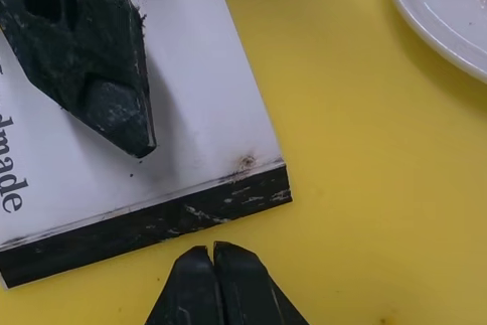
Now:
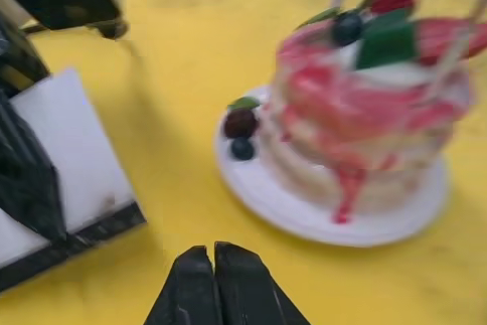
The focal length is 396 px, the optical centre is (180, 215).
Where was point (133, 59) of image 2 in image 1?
out of view
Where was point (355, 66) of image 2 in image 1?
out of view
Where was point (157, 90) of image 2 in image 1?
out of view
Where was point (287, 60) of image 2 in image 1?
out of view
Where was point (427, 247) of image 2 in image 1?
out of view
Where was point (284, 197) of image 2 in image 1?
out of view
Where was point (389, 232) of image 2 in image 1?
out of view
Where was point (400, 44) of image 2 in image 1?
out of view
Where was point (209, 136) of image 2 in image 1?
out of view
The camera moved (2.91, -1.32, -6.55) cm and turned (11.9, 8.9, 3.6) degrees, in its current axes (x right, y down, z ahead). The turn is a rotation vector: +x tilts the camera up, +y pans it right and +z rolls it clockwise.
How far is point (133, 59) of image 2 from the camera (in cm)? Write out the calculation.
Same point in image 1: out of view, so can't triangulate
Depth by eye ≈ 27.5 cm
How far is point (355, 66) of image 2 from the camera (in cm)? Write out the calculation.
Same point in image 1: out of view, so can't triangulate
Depth by eye ≈ 15.3 cm
